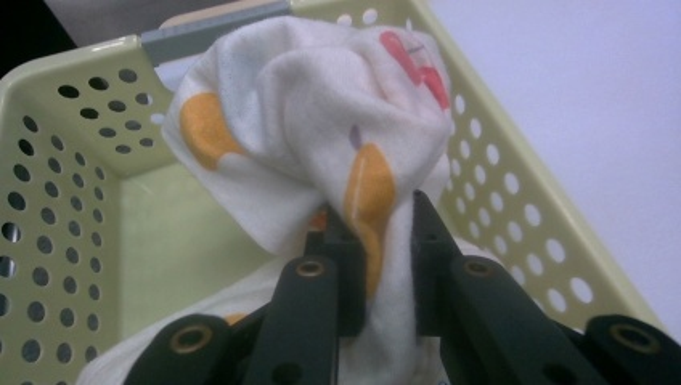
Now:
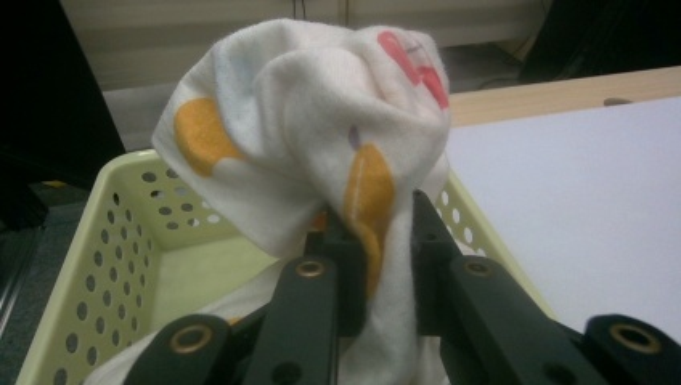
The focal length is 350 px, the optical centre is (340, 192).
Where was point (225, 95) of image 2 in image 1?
moved
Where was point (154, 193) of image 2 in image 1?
[86, 112]
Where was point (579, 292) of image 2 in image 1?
[605, 182]
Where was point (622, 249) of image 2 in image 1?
[662, 125]
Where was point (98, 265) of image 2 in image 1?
[19, 208]
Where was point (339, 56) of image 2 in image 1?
moved
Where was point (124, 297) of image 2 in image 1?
[72, 239]
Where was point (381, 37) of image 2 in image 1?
moved
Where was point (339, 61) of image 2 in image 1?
moved
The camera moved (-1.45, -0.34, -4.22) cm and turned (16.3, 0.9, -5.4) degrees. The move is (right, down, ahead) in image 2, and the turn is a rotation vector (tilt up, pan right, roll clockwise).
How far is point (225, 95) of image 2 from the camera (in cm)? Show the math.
Same point in image 1: it moved, so can't triangulate
Depth ≈ 9.3 cm
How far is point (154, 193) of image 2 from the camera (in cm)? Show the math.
Same point in image 1: (86, 112)
Lens distortion: small
With the camera's turn undone = (86, 112) rotated by (-16.3, -0.9, 5.4) degrees = (90, 189)
Parallax in x = 90 − 154 = -64 px
Pixels from centre = 90 − 340 = -250 px
Depth = (focal length × move right − pixels from centre × move ahead) / parallax = (350 × (-1.45) − (-250) × (-4.22)) / (-64) = (-507.5 − 1055) / (-64) = -1562.5 / (-64) = 24.4 cm
